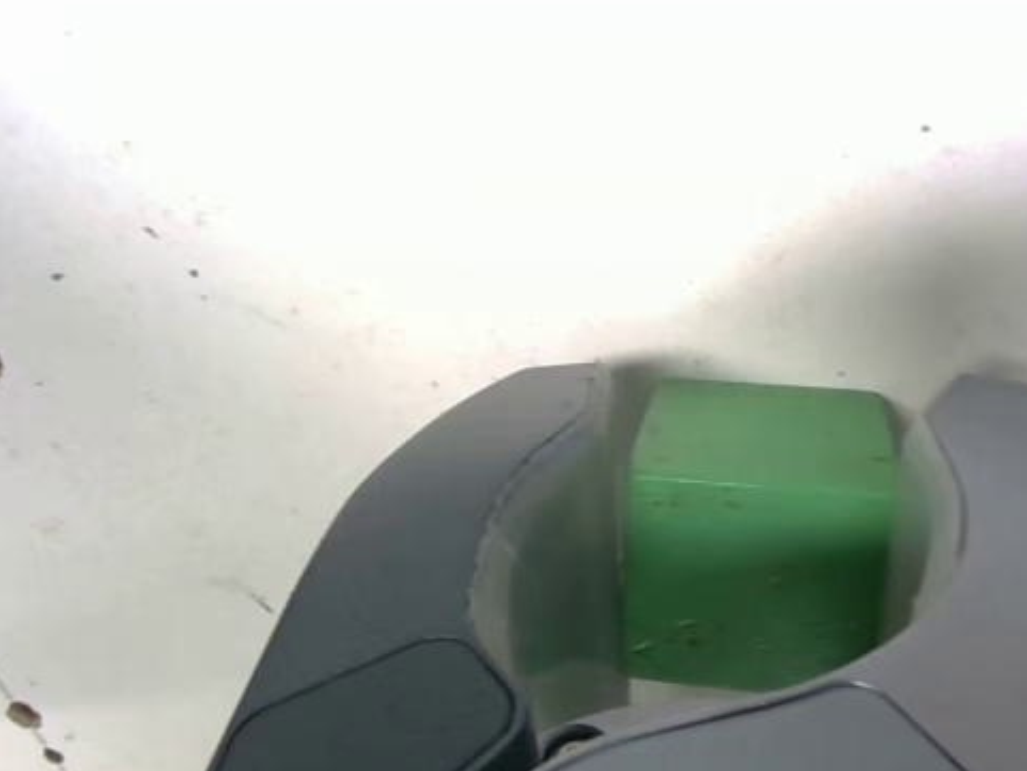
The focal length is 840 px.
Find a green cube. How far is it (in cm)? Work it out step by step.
Location: (761, 511)
Endpoints: (629, 529), (887, 545)
Apparent size = sqrt((887 - 629)^2 + (545 - 529)^2) = 258 px
Real size ≈ 3.7 cm
Depth = focal length * real size / apparent size = 840 * 3.7 / 258 = 12.0 cm
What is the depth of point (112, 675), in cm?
23.0
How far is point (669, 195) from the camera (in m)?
0.143
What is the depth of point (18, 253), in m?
0.176
